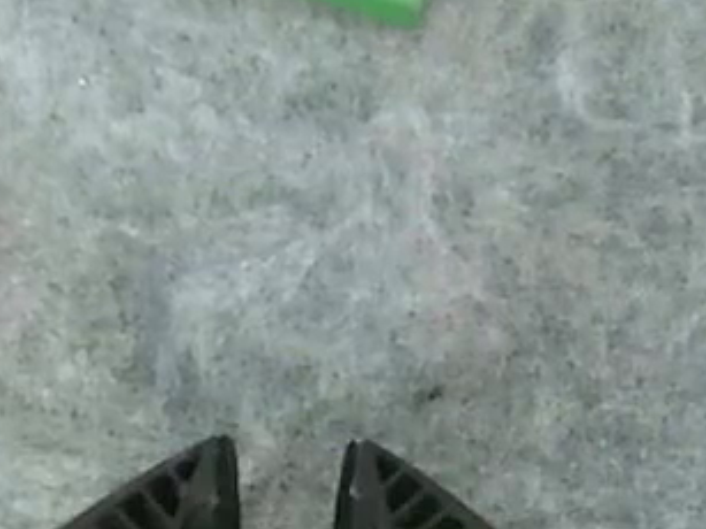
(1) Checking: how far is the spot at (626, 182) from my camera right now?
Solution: About 6.3 inches.
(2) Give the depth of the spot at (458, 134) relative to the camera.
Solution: About 6.1 inches.
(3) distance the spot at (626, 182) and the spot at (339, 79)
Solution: About 1.8 inches.
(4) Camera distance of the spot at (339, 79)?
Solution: About 6.0 inches.
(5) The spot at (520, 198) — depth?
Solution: About 6.1 inches.
